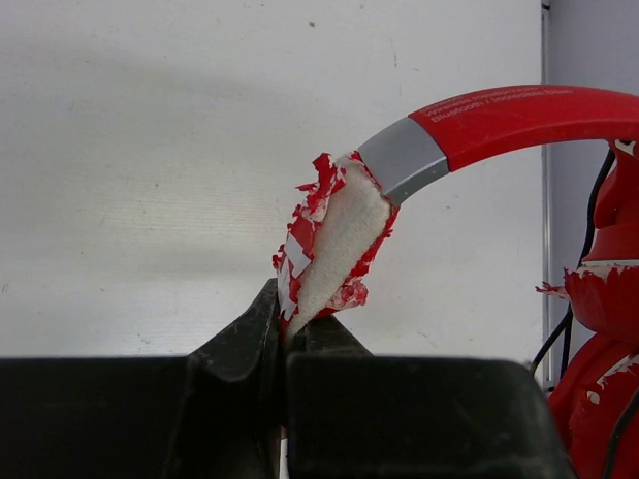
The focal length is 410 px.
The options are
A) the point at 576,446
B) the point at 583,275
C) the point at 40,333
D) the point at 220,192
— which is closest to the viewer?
the point at 583,275

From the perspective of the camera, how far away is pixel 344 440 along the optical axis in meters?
0.03

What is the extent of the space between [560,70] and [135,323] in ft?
2.36

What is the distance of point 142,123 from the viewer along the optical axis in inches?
13.81

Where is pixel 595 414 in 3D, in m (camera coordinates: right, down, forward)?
(0.097, 0.061, 0.141)

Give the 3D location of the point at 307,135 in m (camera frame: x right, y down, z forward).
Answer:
(-0.013, -0.108, 0.426)

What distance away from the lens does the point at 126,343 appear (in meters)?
0.34

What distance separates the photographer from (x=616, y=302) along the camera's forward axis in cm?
11.8

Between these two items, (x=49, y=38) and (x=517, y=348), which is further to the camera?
(x=517, y=348)

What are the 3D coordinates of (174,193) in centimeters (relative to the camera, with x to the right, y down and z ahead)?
(-13.0, -4.1, 36.2)

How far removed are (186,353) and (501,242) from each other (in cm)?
43.4

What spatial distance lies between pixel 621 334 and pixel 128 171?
13.75 inches

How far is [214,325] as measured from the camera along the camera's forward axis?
0.38m

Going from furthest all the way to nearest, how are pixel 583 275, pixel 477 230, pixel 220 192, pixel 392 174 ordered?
pixel 477 230
pixel 220 192
pixel 583 275
pixel 392 174

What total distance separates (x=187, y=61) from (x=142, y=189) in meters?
0.13

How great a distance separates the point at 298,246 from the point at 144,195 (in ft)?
0.98

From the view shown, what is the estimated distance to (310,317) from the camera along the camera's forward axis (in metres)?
0.10

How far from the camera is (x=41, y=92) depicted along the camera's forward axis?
316 millimetres

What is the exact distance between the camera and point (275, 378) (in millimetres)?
95

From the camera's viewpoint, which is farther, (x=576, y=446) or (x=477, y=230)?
(x=477, y=230)

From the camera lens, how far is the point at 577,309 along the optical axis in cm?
13.5

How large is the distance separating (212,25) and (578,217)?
0.58 m
